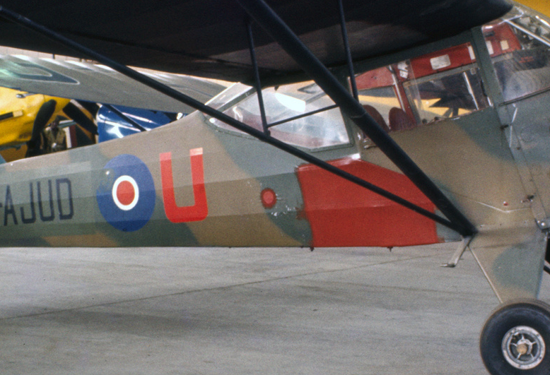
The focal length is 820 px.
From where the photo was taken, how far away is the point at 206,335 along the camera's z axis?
531 centimetres

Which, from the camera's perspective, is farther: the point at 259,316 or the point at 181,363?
the point at 259,316

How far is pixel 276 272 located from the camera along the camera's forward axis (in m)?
8.70

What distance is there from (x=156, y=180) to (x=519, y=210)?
2399mm

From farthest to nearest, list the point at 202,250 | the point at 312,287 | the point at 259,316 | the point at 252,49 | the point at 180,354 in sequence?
the point at 202,250
the point at 312,287
the point at 259,316
the point at 180,354
the point at 252,49

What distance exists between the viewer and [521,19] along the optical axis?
4.41 meters

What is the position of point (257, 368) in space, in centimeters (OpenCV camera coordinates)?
(-9, 94, 438)

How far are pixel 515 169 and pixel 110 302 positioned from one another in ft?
12.0

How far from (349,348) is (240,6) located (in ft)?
7.30

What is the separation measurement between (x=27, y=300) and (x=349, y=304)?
2.56 m

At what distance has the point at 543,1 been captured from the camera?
29.3 meters

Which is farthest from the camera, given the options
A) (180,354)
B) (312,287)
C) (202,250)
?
(202,250)

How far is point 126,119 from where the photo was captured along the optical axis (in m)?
10.8

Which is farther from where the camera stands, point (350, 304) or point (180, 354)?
point (350, 304)

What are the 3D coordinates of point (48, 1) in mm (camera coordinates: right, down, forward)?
(-1029, -848, 3742)

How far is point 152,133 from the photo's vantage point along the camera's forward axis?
5534 mm

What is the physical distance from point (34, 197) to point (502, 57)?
342 cm

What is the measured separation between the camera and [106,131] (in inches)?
457

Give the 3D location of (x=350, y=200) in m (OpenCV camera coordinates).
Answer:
(0.44, 0.07, 4.75)

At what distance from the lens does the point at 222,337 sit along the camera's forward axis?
17.2 ft

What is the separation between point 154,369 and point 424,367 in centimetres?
141

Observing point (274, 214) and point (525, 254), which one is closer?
point (525, 254)

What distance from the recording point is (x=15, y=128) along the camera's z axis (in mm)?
13374
